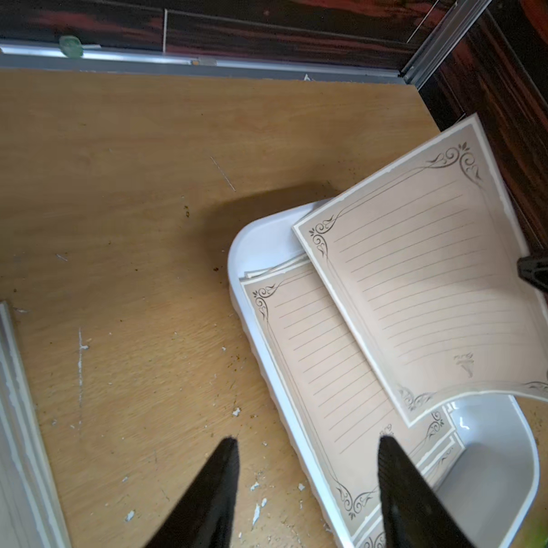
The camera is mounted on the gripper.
Input: What direction, left or right, puts the gripper in line with the top paper at [414, 246]?
Options: left | right
Output: right
Input: Is the target, the white storage box at [487, 489], left or right of where the fingers are?
Options: right | left
Output: right
Input: Given the wrist camera frame, should the end effector be moved up or down to point directly at the white storage box at [487, 489]?
Options: down | up
Output: down
Input: What distance along the pointing axis separates the jaws from the top paper at [414, 246]?
Options: 4.5 in | 2.8 in | 7.2 in | 11.5 in
Output: 7.2 in
Input: distance camera the white storage box at [487, 489]
Options: 68.6 in | 22.4 in | 12.8 in | 39.2 in
Output: 12.8 in
